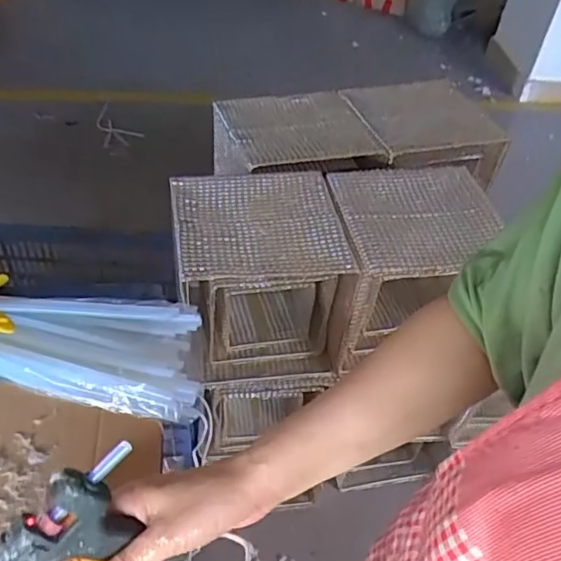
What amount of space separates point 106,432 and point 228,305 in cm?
46.5

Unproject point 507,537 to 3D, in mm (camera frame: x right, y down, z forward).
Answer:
(96, 109, 242)

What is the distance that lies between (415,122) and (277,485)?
4.658ft

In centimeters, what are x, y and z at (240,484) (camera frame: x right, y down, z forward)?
(-2.6, 13.3, 37.3)

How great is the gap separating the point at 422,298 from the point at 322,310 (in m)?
0.258

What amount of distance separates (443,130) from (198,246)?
3.372ft

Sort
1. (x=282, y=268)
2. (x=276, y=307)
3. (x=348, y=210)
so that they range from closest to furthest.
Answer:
(x=282, y=268) < (x=348, y=210) < (x=276, y=307)

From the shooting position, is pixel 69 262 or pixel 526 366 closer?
pixel 526 366

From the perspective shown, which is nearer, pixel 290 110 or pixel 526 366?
pixel 526 366

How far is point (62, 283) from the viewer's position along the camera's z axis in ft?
5.899

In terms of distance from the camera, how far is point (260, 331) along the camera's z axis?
120.0 cm

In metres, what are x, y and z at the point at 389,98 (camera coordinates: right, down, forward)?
(0.281, -0.468, 1.599)

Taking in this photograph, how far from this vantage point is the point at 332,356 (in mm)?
1126

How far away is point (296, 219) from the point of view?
104.3cm

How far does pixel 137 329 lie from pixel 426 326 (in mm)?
565

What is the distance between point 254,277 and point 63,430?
1.181 feet

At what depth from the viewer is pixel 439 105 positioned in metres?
1.710

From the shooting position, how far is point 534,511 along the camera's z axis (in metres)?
0.227

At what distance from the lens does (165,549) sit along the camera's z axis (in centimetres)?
35.2

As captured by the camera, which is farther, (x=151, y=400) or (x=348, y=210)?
(x=348, y=210)

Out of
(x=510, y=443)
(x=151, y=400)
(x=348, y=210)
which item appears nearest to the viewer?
(x=510, y=443)

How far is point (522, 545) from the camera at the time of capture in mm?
233

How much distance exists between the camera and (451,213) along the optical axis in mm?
1114
